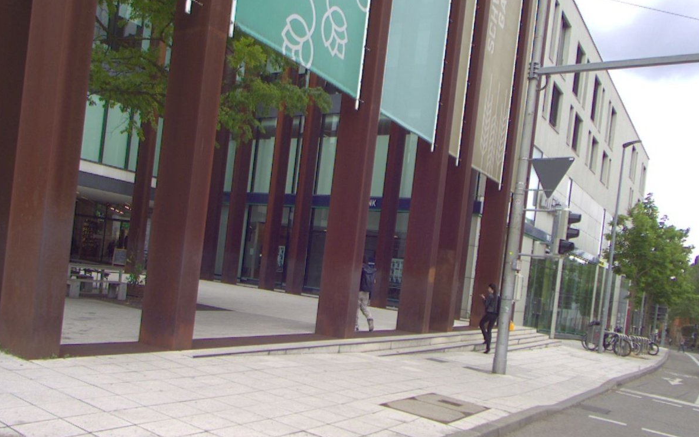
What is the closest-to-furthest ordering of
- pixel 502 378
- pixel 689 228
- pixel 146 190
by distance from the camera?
pixel 502 378 < pixel 146 190 < pixel 689 228

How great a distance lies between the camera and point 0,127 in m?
7.77

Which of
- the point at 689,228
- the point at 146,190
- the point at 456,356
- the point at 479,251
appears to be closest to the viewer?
the point at 456,356

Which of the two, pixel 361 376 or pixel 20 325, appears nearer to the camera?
pixel 20 325

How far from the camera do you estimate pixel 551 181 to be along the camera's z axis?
11.3 metres

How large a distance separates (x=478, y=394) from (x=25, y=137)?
6.65 metres

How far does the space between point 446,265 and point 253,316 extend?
5.47 meters

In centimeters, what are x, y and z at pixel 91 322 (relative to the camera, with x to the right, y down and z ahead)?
(-445, 171, 980)

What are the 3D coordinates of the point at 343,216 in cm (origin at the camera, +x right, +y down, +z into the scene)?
(-12, -2, 1195)

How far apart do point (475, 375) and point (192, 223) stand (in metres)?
5.78

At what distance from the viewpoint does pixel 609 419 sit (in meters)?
8.45

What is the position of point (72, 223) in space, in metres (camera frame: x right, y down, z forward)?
(-3.16, 0.05, 6.59)

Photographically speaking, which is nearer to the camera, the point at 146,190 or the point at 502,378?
the point at 502,378

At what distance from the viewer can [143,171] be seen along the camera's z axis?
25615mm

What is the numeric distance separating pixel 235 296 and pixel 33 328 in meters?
14.6

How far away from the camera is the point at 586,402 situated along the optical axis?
978cm

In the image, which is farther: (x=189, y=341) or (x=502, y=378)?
(x=502, y=378)

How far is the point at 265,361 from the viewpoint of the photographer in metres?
8.23

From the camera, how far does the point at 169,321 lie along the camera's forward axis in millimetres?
7915

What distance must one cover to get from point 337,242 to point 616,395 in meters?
6.28

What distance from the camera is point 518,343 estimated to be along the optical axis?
1855 cm

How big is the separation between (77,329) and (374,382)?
464cm

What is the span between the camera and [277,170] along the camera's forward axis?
26799mm
